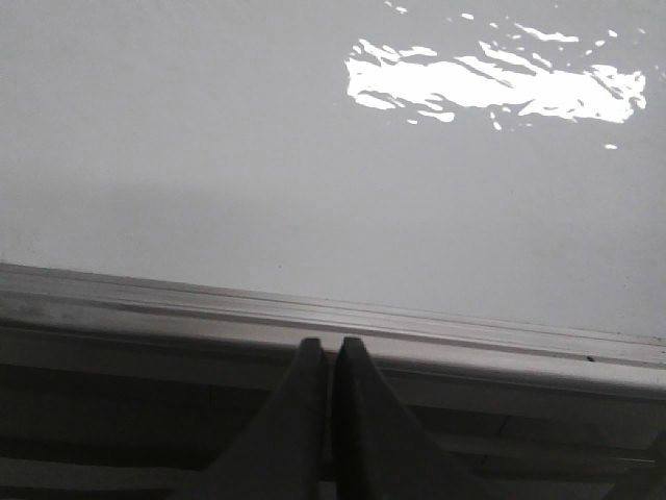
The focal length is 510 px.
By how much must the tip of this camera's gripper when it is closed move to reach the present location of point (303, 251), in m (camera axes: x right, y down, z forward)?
(-0.011, -0.024, 0.082)

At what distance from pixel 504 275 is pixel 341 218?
2.77 inches

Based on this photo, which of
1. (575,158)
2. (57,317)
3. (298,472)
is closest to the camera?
(298,472)

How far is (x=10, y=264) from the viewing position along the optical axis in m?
0.19

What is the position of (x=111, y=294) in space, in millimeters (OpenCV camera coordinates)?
(-78, 23, 183)

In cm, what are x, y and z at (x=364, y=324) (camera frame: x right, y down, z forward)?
(1.2, 3.5, 19.1)

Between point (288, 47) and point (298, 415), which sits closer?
point (298, 415)

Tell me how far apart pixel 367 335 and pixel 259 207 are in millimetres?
64

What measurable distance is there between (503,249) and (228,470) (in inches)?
6.70

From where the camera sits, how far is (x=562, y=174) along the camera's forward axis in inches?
9.02

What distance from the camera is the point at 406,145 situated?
22.0 centimetres

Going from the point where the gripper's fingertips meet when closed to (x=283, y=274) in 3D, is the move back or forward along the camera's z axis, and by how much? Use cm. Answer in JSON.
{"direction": "forward", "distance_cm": 7.9}

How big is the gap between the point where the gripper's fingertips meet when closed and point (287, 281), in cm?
8.2

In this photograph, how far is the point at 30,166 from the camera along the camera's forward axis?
195 millimetres

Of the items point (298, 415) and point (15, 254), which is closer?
point (298, 415)

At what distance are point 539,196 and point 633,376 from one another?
7.8 centimetres

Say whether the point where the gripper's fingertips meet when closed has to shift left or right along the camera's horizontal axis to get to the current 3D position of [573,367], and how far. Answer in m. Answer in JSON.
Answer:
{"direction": "right", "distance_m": 0.089}

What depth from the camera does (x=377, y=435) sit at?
7.6cm

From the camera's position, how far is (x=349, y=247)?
7.87 inches

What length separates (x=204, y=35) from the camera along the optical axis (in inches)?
8.61

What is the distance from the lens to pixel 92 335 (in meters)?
0.17

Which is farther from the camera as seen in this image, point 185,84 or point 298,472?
point 185,84

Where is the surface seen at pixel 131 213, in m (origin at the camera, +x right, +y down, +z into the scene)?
(-0.076, -0.006, 0.195)

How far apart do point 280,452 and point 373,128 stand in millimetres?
168

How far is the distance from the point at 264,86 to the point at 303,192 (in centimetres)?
5.0

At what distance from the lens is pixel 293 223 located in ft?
0.66

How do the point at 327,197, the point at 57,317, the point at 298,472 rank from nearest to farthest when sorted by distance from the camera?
the point at 298,472 < the point at 57,317 < the point at 327,197
